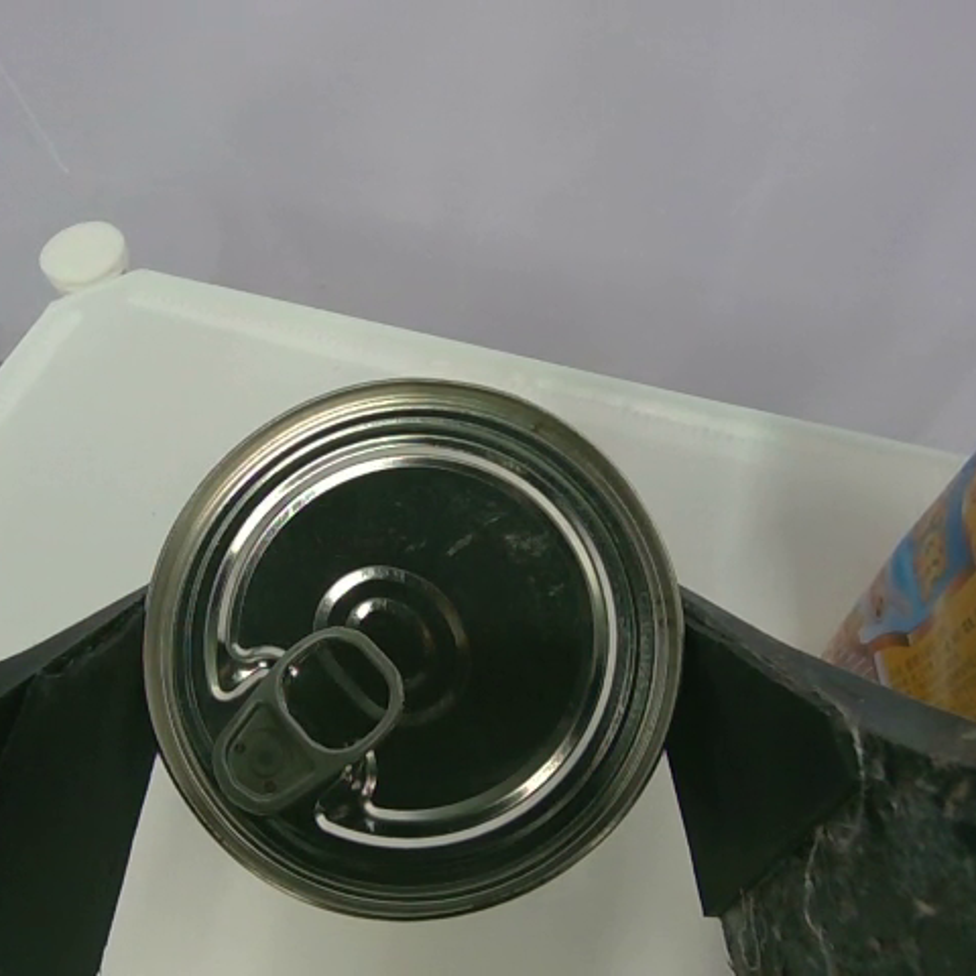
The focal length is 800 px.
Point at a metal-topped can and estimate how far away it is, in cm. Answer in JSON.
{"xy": [415, 635], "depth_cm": 11.7}
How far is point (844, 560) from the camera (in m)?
0.242
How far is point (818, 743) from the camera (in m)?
0.083
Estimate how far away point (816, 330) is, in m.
0.411
